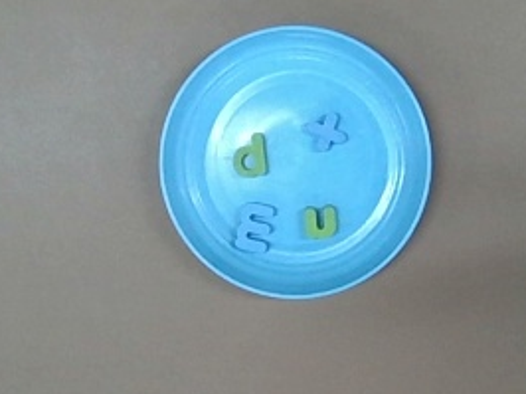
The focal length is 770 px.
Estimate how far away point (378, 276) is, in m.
0.598
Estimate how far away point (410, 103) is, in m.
0.559
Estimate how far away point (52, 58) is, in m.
0.582
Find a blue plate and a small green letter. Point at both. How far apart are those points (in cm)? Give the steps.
Blue plate: pixel (295, 135), depth: about 58.2 cm
Small green letter: pixel (252, 155), depth: about 58.0 cm
Offset across the image: about 3.6 cm
Depth offset = 58.2 - 58.0 = 0.2 cm
Straight-line distance = sqrt(offset across the image^2 + depth offset^2) = sqrt(3.6^2 + 0.2^2) = 3.6 cm
